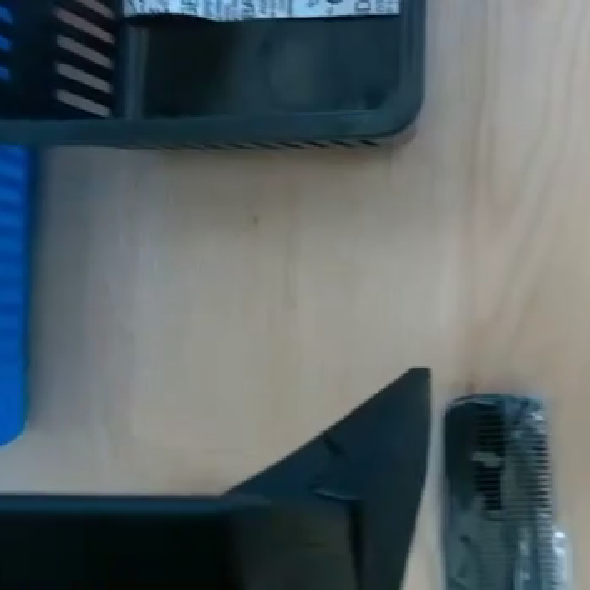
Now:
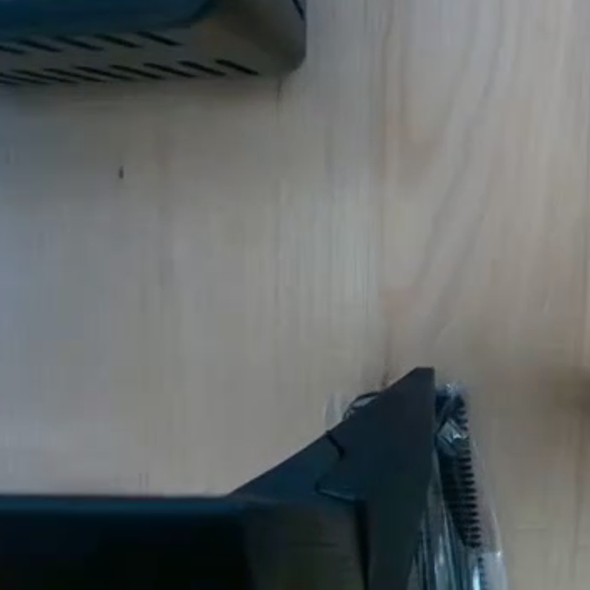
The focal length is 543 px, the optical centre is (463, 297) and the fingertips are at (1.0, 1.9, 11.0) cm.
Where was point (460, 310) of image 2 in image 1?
[533, 331]
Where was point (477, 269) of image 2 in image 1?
[547, 300]
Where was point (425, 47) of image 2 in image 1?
[509, 127]
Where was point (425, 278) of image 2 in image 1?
[505, 307]
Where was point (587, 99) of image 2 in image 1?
out of view
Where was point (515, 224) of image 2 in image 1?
[577, 267]
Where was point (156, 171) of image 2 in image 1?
[285, 218]
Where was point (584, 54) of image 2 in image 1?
out of view
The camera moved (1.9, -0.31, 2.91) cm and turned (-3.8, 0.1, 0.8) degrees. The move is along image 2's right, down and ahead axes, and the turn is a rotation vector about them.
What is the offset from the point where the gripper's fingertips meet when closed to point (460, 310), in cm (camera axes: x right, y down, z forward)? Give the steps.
Same point in image 1: (533, 331)
Lens distortion: small
Corrected for the turn = (533, 331) rotated by (3.8, -0.1, -0.8) degrees = (532, 294)
Parallax in x = 532 − 460 = 72 px
Pixels from centre = 532 − 463 = 69 px
Depth = (focal length × move right − pixels from centre × move ahead) ÷ parallax = (543 × 1.9 − 69 × 2.91) ÷ 72 = (1031.7 − 200.79) ÷ 72 = 830.91 ÷ 72 = 11.5 cm
Right of the camera = (x − centre x) × depth ÷ focal length = (460 − 463) × 11.5 ÷ 543 = -0.1 cm
Down from the camera = (y − centre y) × depth ÷ focal length = (310 − 297) × 11.5 ÷ 543 = 0.3 cm
From the fingertips = (right, down, depth) − fingertips = (-0.1, 0.3, 11.5) − (1.0, 1.9, 11.0) = (-1.1, -1.6, 0.5) cm
If I closed now, would that point be between the fingertips? maybe
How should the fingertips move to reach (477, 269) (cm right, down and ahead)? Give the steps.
Same point in image 1: (547, 300)
Lens distortion: small
Corrected for the turn = (547, 300) rotated by (3.8, -0.1, -0.8) degrees = (546, 263)
Parallax in x = 546 − 477 = 69 px
Pixels from centre = 546 − 463 = 83 px
Depth = (focal length × move right − pixels from centre × move ahead) ÷ parallax = (543 × 1.9 − 83 × 2.91) ÷ 69 = (1031.7 − 241.53) ÷ 69 = 790.17 ÷ 69 = 11.5 cm
Right of the camera = (x − centre x) × depth ÷ focal length = (477 − 463) × 11.5 ÷ 543 = 0.3 cm
Down from the camera = (y − centre y) × depth ÷ focal length = (269 − 297) × 11.5 ÷ 543 = -0.6 cm
From the fingertips = (right, down, depth) − fingertips = (0.3, -0.6, 11.5) − (1.0, 1.9, 11.0) = (-0.7, -2.5, 0.5) cm
If I closed now, would that point be between the fingertips? no
